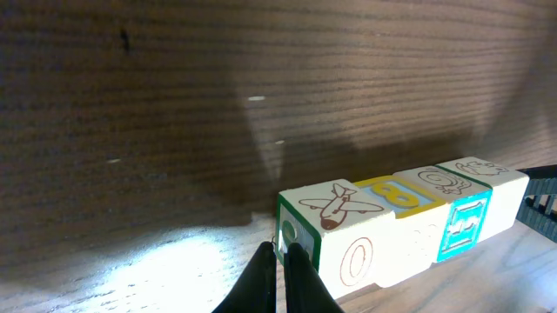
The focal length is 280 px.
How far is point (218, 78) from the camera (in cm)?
8.4
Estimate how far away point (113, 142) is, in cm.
7.6
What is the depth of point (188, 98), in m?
0.081
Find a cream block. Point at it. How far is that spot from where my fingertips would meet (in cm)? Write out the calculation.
Where the fingertips would meet: at (277, 257), depth ≈ 9.5 cm
Cream block: at (496, 176), depth ≈ 12.8 cm
Forward = object depth − fingertip depth = 12.8 − 9.5 = 3.3 cm
Right of the fingertips ≈ 10.0 cm
Down from the fingertips ≈ -2.5 cm
Total distance = √(forward² + right² + down²) = √(3.3² + 10.0² + (-2.5)²) = 10.8 cm
